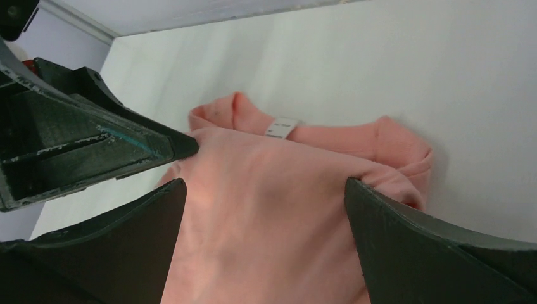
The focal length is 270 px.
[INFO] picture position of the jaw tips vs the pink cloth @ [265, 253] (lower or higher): Higher.
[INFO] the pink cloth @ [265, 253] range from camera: 16.0 cm.
